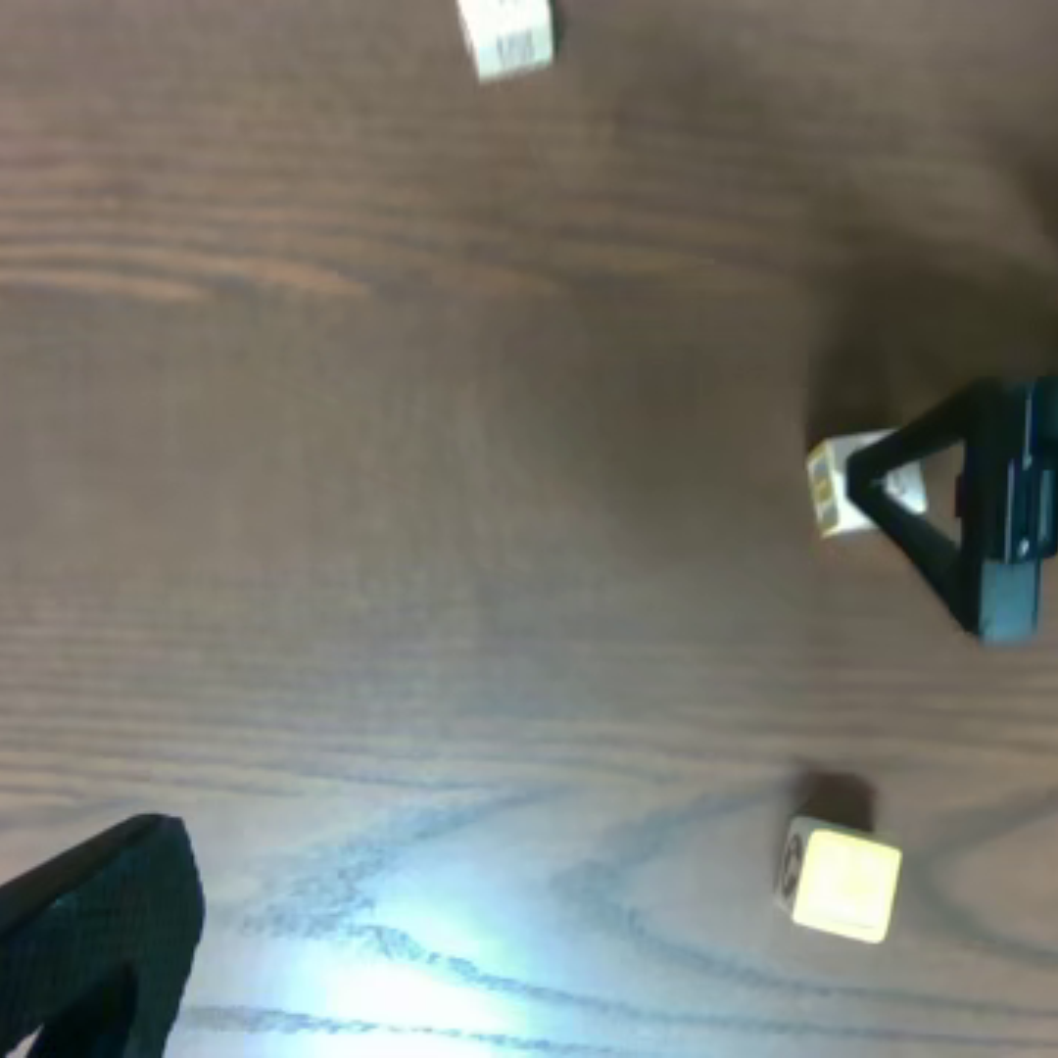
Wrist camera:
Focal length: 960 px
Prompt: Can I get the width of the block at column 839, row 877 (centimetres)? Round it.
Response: 4 centimetres.

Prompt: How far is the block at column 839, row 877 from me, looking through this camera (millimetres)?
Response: 304 millimetres.

